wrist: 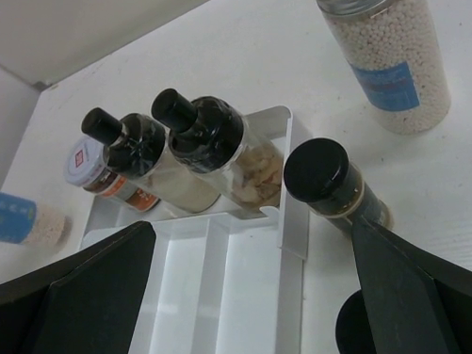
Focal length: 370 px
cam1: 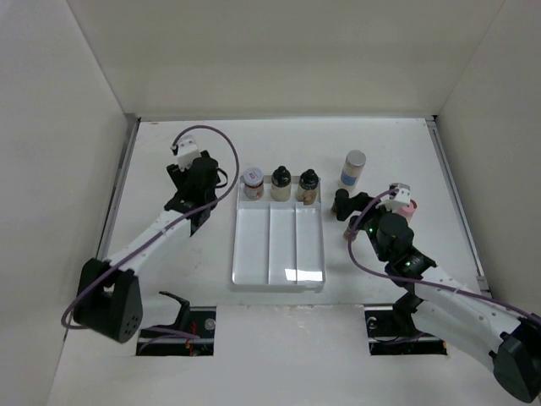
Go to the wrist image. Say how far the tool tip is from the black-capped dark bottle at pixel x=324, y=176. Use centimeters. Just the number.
7.5
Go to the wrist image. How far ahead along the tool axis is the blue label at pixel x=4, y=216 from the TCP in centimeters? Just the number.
17.8
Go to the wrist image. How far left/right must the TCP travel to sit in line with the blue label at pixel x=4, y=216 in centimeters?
left 31.6
